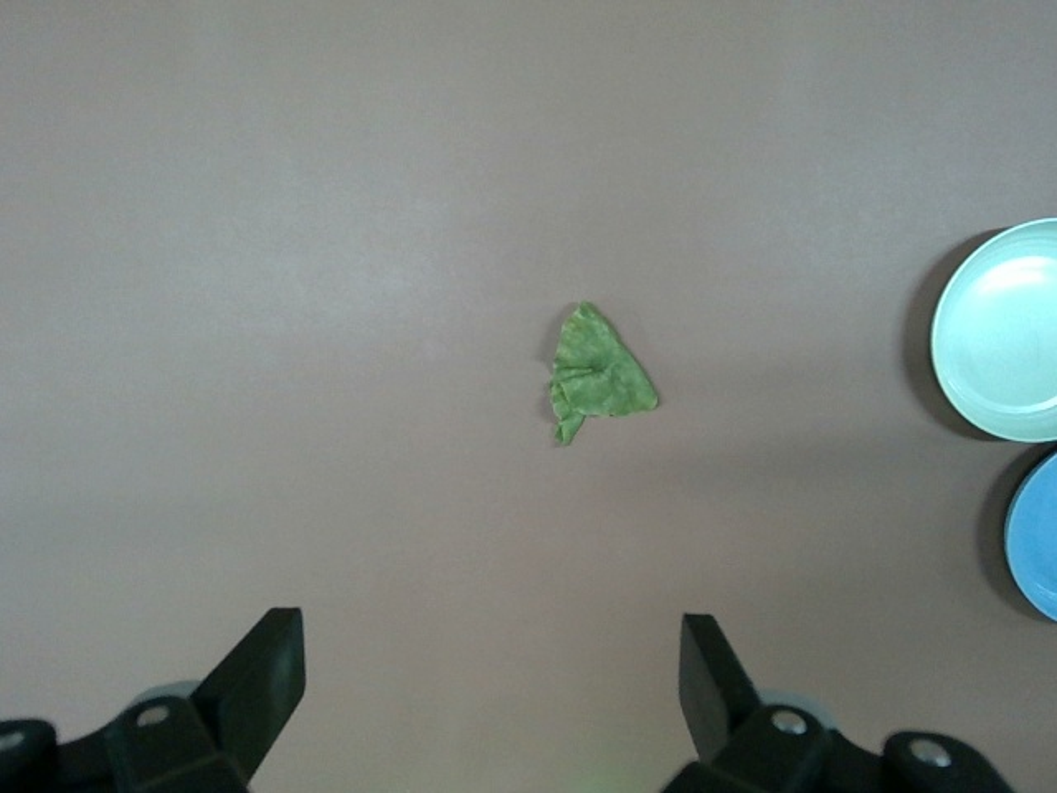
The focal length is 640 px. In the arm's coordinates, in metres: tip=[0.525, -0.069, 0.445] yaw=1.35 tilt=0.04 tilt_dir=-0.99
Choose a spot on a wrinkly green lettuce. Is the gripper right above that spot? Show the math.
Wrinkly green lettuce: pixel (597, 375)
Going straight down, the gripper lands at: (536, 413)
Error right in the picture ~ 0.056 m
Error up in the picture ~ 0.036 m
Picture right, in the arm's axes = (cos(yaw), sin(yaw)) = (cos(1.35), sin(1.35)) = (0.219, 0.976)
Picture up, in the arm's axes = (-sin(yaw), cos(yaw)) = (-0.976, 0.219)
Move = error right * picture right + error up * picture up = 0.056 * (0.219, 0.976) + 0.036 * (-0.976, 0.219) = (-0.023, 0.063) m
Target = tip + move = (0.525, -0.069) + (-0.023, 0.063) = (0.502, -0.006) m
Distance to move = sqrt((-0.023)**2 + 0.063**2) = 0.067 m
Lined up (within 0.02 m)? 0.067 >= 0.02, so no
